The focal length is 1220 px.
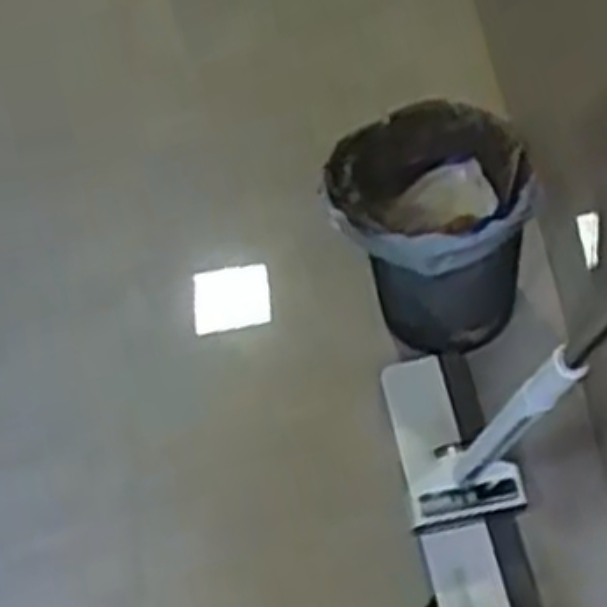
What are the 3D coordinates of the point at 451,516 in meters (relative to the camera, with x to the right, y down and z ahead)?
(0.179, 0.256, 1.476)

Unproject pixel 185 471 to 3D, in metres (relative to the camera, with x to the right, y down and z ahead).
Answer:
(-0.164, 0.234, 1.766)

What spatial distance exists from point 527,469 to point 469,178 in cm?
37.2

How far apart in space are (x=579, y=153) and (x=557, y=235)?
0.15m

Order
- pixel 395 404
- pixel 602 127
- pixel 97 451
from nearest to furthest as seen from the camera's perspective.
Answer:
1. pixel 602 127
2. pixel 395 404
3. pixel 97 451

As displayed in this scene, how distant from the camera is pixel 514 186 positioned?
1455 millimetres

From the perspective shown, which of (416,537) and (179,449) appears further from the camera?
(179,449)

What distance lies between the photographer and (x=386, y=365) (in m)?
1.65

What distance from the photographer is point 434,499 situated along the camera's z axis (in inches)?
57.32

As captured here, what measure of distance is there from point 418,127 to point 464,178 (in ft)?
0.29

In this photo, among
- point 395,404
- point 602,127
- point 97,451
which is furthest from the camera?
point 97,451

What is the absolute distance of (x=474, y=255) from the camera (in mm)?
1451

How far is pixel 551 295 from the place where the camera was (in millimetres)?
1715

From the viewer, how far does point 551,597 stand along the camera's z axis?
154.0 cm

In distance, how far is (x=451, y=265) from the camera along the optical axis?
1.47 m

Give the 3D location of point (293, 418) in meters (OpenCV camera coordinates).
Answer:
(-0.012, 0.158, 1.712)

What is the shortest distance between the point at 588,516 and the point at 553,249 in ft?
1.21

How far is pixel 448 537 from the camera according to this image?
1507mm

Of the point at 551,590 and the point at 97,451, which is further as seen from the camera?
the point at 97,451

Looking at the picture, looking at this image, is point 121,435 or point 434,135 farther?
point 121,435

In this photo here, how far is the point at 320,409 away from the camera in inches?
66.38

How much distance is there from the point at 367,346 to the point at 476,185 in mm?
275

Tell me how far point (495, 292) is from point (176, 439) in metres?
0.54
